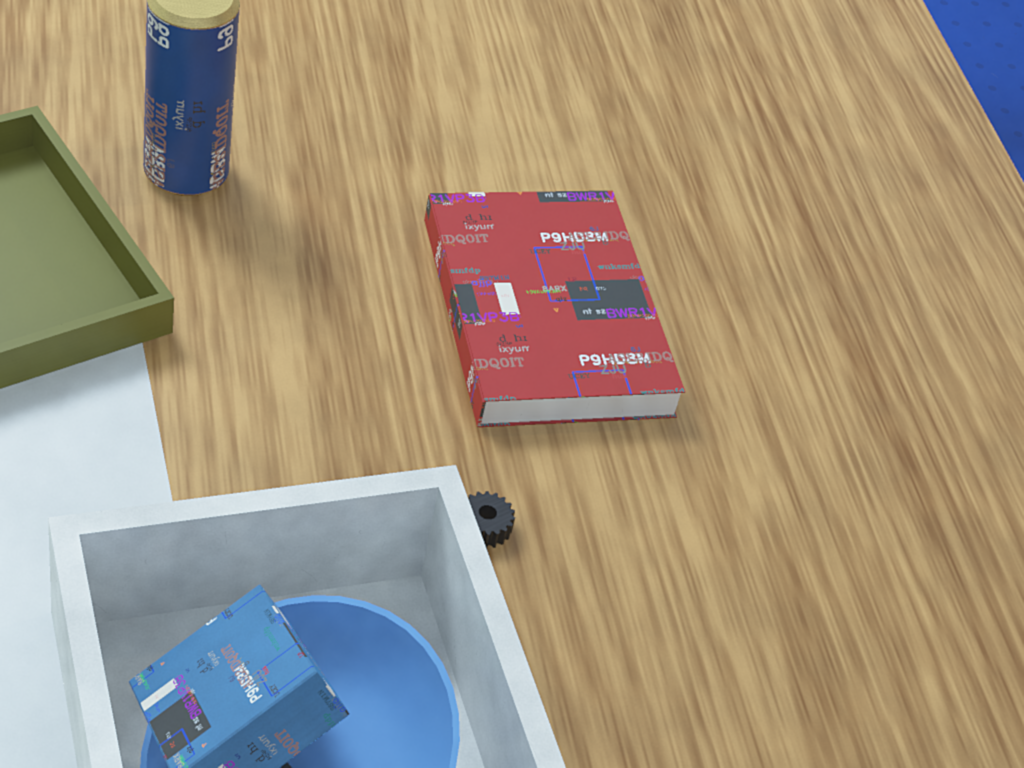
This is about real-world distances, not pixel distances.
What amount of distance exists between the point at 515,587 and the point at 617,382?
15.0 centimetres

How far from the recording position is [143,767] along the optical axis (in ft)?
2.710

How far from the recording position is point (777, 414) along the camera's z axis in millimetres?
1095

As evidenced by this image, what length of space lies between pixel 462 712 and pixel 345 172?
0.412 m

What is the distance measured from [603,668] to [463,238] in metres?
0.303

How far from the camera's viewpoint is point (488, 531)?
98.2 centimetres

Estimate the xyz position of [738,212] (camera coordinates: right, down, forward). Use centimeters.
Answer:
(15.0, -11.3, 121.9)

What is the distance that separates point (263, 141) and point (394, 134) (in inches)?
3.44

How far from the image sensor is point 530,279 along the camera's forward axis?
1108 millimetres

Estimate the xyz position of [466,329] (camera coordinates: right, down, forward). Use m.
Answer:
(-0.026, -0.032, 1.070)

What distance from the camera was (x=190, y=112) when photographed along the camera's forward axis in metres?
1.092

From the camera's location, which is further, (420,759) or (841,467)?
(841,467)

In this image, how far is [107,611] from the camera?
2.980 ft

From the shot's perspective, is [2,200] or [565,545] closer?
[565,545]

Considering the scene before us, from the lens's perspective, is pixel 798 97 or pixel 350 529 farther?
pixel 798 97

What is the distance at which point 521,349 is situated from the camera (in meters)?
1.066

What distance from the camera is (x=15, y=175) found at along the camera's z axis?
1125mm
